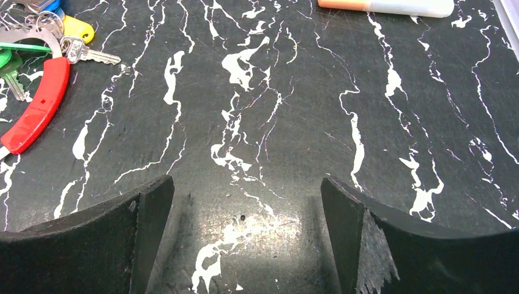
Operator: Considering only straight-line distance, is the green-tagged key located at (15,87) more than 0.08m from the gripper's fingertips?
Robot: yes
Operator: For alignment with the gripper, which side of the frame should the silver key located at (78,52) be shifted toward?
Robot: right
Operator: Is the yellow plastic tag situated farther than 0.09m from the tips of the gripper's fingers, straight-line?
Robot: yes
